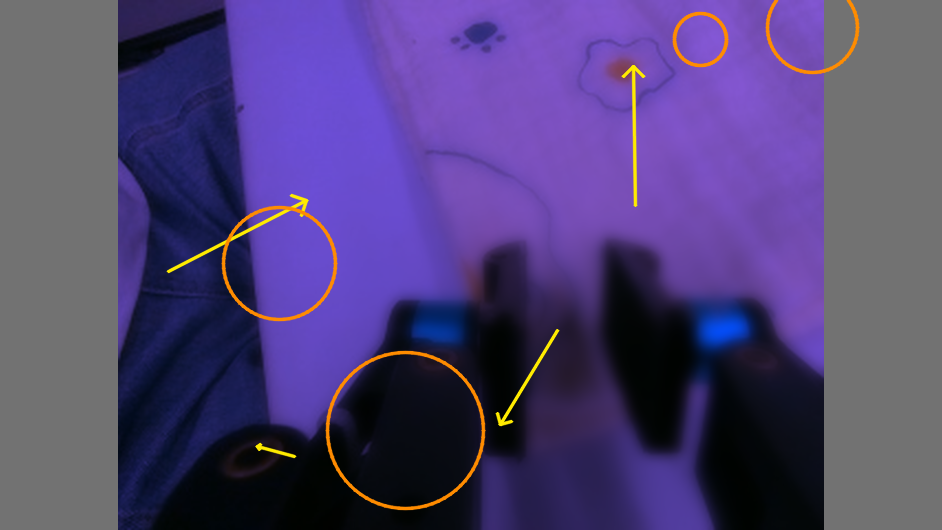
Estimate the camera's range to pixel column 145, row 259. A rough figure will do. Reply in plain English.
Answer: Approximately 24 cm.
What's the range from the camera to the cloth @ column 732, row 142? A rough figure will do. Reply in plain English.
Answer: About 12 cm from the camera.
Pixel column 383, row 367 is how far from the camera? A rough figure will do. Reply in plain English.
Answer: About 8 cm.
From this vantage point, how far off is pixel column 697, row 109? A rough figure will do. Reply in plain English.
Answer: Around 13 cm.
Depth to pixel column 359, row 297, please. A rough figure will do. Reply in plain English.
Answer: Close to 13 cm.
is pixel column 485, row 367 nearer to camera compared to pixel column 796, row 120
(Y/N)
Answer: Y
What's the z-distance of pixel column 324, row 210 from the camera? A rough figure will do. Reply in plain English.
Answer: Depth: 15 cm.
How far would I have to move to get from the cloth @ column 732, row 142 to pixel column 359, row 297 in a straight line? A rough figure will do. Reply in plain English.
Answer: Straight line: 11 cm.
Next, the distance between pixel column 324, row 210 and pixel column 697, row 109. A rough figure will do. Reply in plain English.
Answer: Close to 11 cm.
